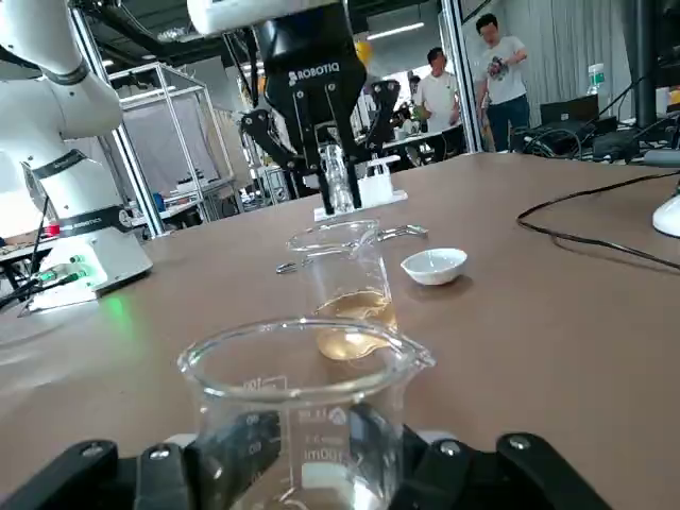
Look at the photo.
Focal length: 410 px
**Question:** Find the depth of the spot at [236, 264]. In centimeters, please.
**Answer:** approximately 75.3 cm

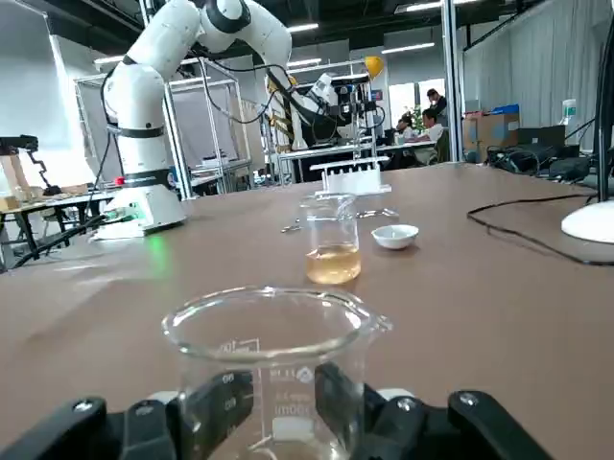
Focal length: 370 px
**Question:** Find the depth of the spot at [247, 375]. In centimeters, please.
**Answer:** approximately 11.3 cm

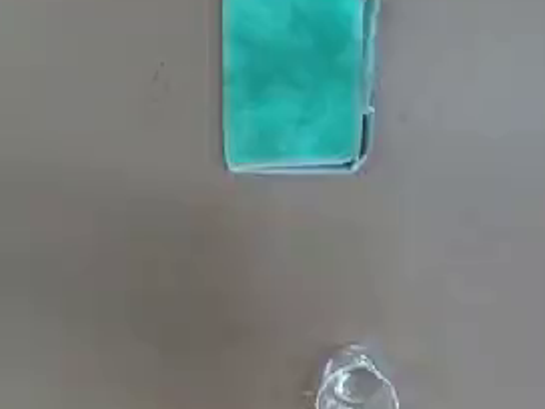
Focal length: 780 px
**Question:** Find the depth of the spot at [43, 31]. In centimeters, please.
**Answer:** approximately 62.5 cm

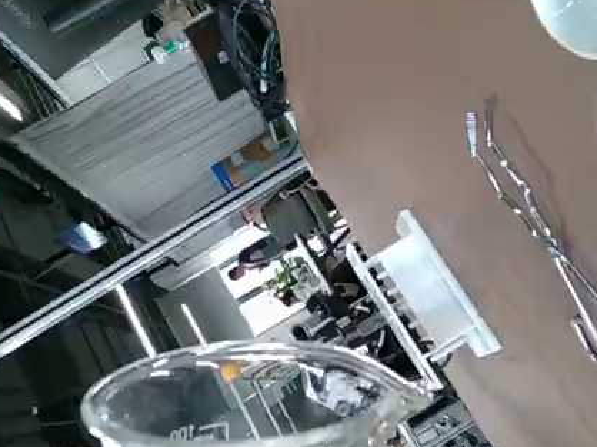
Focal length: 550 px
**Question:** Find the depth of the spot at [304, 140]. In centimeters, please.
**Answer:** approximately 120.6 cm

